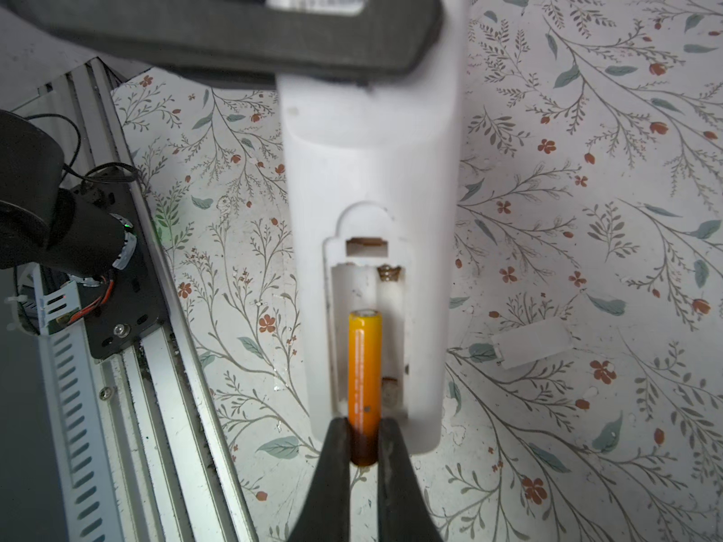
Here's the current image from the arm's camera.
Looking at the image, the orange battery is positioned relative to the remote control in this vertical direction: down.
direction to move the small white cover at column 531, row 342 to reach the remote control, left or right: left
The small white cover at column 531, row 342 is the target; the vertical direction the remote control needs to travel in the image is down.
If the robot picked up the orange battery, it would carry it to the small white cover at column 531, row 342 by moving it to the right in the frame.
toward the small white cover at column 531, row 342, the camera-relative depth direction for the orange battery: farther
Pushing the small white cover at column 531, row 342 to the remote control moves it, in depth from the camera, closer
